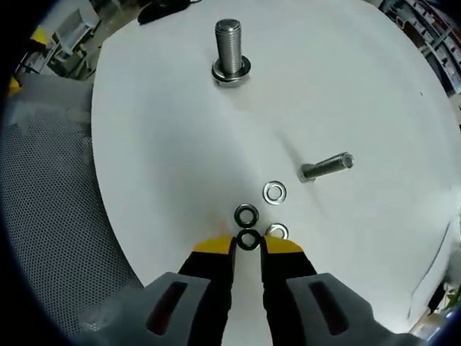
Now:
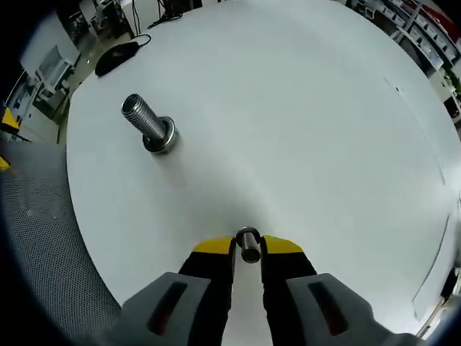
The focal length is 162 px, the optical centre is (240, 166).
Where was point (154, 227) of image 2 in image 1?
[208, 161]
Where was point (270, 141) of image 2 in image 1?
[329, 100]
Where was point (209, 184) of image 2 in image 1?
[277, 122]
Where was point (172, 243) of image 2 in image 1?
[228, 180]
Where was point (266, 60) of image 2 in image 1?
[320, 39]
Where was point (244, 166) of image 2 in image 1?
[309, 114]
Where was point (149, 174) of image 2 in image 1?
[209, 106]
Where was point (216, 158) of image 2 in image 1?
[284, 102]
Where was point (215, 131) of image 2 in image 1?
[283, 80]
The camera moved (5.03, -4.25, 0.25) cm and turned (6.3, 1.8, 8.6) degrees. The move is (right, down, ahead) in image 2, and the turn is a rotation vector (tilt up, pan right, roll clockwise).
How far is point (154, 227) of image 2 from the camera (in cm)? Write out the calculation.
Same point in image 1: (208, 161)
Lens distortion: too large to triangulate
Depth ≈ 12.8 cm
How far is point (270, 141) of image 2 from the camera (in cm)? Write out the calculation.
Same point in image 1: (329, 100)
Lens distortion: too large to triangulate
Depth ≈ 14.9 cm
